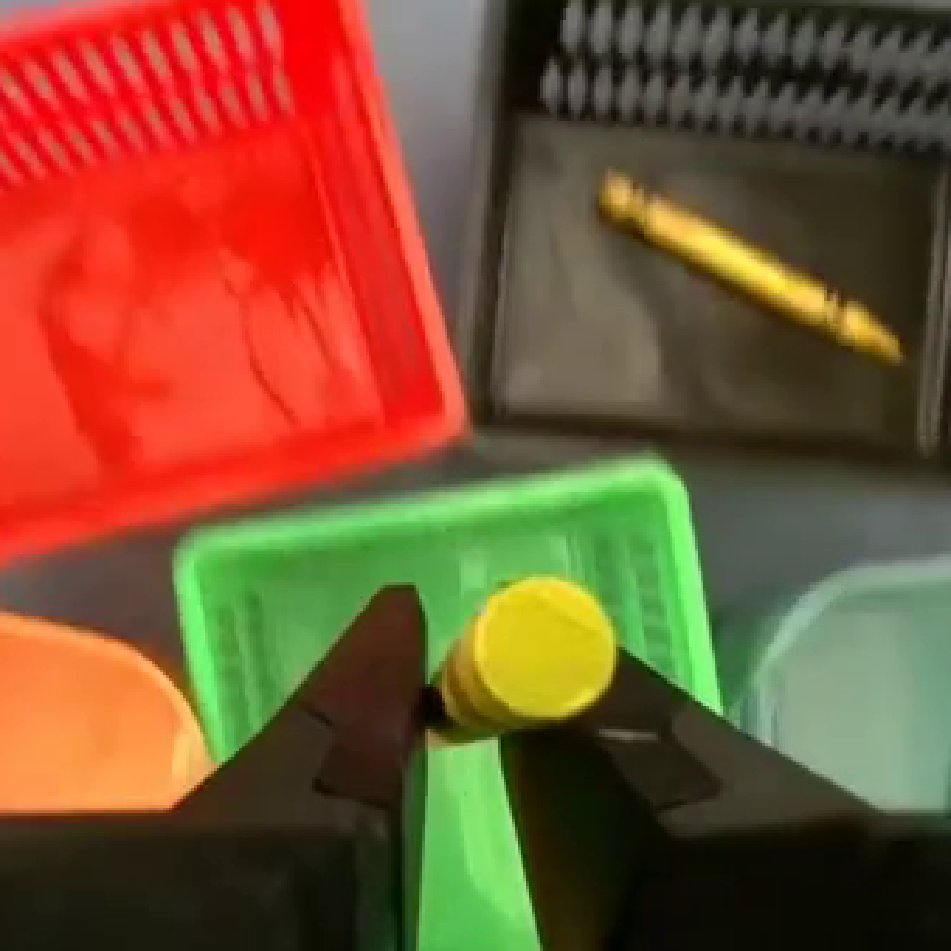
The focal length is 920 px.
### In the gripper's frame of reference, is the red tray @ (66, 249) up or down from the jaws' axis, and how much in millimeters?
up by 28 millimeters

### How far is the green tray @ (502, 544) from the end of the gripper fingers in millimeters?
146 millimeters

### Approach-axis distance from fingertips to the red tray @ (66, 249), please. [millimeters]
164 millimeters

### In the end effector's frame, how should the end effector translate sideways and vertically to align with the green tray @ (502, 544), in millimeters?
right by 26 millimeters, then down by 48 millimeters

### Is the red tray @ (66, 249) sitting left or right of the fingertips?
left

